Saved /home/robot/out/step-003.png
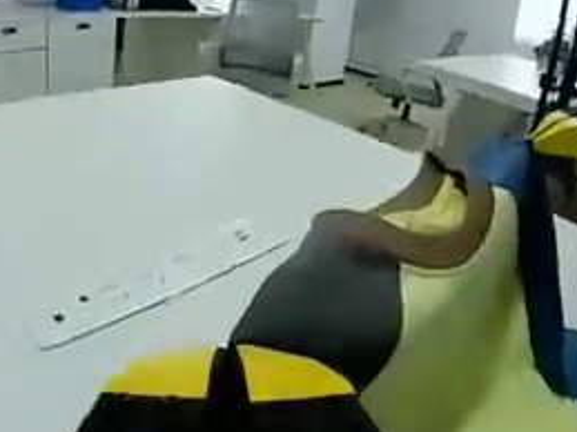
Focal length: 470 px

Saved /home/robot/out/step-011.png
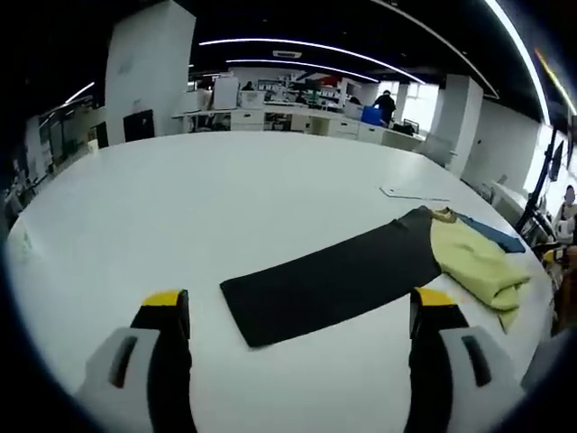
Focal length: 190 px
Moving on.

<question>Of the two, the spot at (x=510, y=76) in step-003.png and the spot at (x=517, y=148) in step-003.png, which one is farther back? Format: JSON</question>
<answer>{"value": "spot at (x=510, y=76) in step-003.png"}</answer>
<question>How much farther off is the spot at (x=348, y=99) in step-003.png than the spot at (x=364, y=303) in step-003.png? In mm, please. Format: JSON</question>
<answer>{"value_mm": 4045}</answer>
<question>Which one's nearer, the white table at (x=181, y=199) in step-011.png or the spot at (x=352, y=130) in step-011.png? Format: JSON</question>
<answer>{"value": "white table at (x=181, y=199) in step-011.png"}</answer>
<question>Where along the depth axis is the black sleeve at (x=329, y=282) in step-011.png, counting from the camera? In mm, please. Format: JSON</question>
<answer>{"value_mm": 218}</answer>
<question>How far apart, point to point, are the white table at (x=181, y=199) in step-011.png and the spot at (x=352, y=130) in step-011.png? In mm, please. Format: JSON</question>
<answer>{"value_mm": 2273}</answer>
